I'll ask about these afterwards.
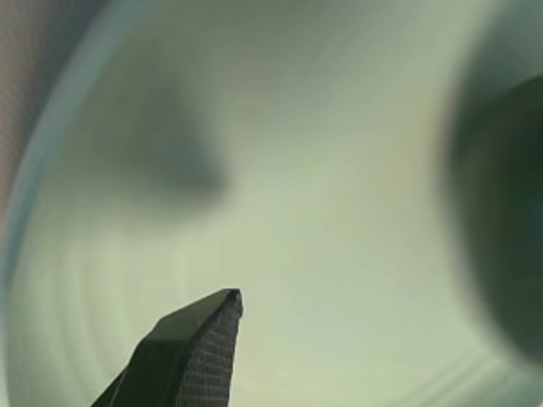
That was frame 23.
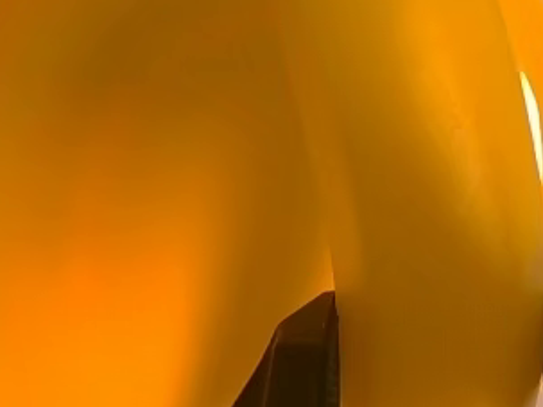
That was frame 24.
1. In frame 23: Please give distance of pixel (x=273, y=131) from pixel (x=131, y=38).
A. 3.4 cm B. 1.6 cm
A. 3.4 cm
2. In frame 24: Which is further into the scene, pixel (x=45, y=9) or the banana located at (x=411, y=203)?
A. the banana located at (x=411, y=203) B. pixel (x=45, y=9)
B. pixel (x=45, y=9)
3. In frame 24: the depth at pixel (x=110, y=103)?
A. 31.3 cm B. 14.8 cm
B. 14.8 cm
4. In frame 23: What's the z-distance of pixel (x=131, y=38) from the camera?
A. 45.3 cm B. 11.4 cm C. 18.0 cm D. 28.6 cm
B. 11.4 cm
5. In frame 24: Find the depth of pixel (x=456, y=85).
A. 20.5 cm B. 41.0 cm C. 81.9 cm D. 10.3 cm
D. 10.3 cm
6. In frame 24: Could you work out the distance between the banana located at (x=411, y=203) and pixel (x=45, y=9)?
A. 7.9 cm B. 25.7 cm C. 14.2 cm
A. 7.9 cm
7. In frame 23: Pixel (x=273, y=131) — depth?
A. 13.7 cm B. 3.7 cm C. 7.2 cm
A. 13.7 cm
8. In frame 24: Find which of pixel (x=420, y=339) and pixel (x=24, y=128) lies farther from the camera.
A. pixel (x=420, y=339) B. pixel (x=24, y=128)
B. pixel (x=24, y=128)
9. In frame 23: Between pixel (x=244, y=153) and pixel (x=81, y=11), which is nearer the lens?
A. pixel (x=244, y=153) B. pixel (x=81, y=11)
B. pixel (x=81, y=11)
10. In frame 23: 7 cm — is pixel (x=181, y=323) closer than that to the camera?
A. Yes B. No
B. No
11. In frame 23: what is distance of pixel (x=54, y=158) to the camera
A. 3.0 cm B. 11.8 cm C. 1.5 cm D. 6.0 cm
B. 11.8 cm
